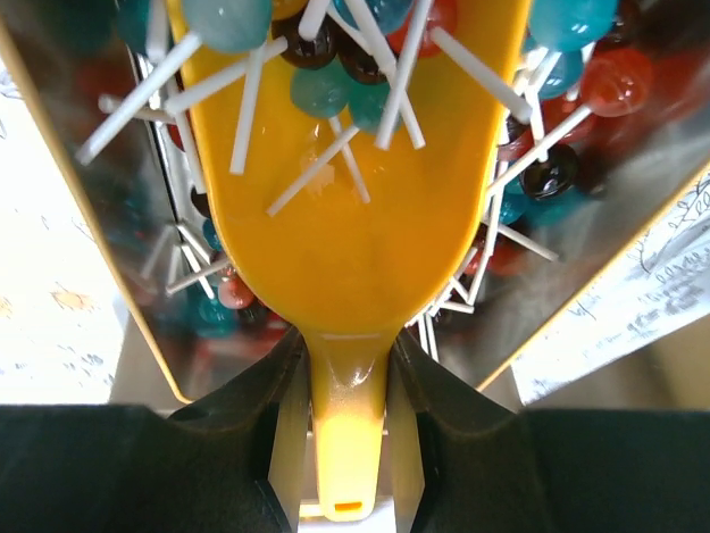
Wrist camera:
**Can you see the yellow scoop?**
Yep

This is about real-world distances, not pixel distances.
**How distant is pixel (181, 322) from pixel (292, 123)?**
Just about 90 millimetres.

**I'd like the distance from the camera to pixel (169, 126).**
It's about 117 millimetres away.

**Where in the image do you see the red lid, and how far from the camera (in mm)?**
I can't find the red lid in this picture.

